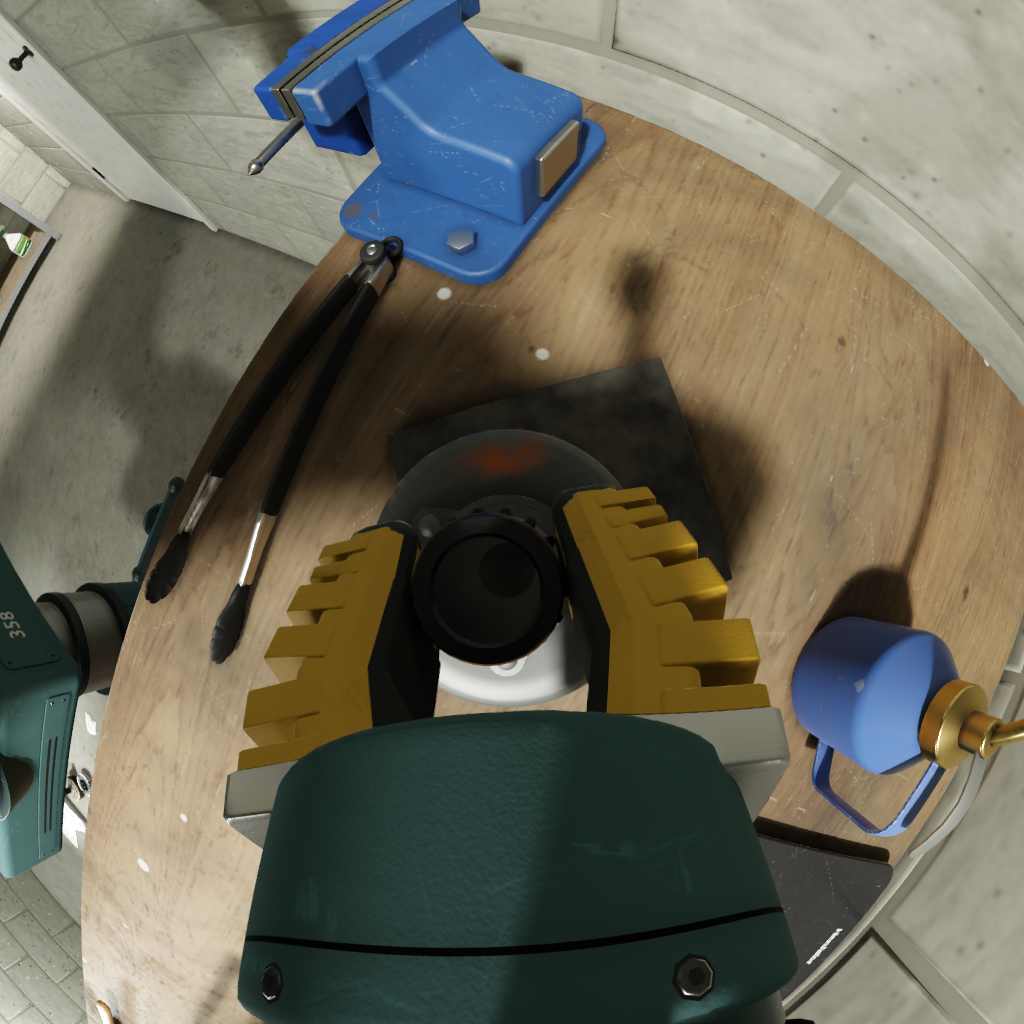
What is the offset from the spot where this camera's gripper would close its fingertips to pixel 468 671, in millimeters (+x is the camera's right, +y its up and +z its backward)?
(-13, -45, -60)

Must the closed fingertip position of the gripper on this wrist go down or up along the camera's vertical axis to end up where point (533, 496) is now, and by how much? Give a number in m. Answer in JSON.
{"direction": "up", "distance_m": 0.023}

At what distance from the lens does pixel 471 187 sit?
0.23 meters

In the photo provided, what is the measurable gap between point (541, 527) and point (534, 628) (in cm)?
8.6

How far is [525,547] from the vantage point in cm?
9.4

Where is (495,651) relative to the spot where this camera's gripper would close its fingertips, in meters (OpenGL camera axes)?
(0.001, -0.011, 0.024)

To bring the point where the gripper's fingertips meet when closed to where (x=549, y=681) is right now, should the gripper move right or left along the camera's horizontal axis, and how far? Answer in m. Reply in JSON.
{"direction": "right", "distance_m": 0.019}

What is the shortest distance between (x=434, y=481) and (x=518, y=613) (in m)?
0.08

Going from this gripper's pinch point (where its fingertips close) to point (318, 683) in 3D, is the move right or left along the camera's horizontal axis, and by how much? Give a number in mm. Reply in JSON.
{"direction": "left", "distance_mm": 28}

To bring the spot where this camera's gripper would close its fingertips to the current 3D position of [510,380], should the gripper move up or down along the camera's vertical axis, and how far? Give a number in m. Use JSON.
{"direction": "up", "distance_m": 0.091}

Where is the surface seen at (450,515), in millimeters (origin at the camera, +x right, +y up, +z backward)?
(-24, -1, -180)

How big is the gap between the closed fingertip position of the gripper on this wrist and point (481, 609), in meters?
0.02

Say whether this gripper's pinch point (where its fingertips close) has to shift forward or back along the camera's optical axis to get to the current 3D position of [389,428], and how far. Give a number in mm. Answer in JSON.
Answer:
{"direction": "forward", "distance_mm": 142}

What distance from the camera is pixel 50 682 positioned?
22.8cm

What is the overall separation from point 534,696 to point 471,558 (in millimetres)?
67

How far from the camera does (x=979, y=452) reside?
0.771ft

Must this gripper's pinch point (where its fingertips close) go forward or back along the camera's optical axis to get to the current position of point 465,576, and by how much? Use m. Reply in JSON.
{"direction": "forward", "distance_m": 0.028}

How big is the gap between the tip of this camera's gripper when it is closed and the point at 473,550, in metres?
0.02

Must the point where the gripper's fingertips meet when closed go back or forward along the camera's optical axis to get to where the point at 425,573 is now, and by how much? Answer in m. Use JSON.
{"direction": "back", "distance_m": 0.022}

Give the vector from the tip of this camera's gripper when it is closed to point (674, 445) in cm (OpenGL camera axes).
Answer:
(9.2, 5.3, -12.6)
